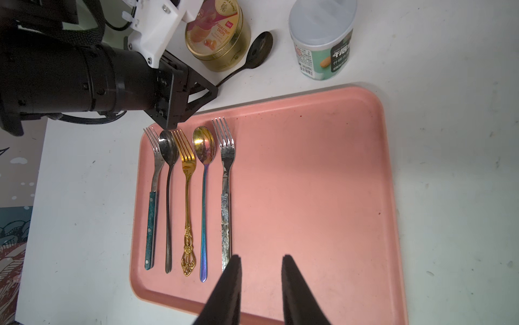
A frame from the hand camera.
### How far apart are the jaw tips and the tray located at (x=322, y=182)?
0.155 m.

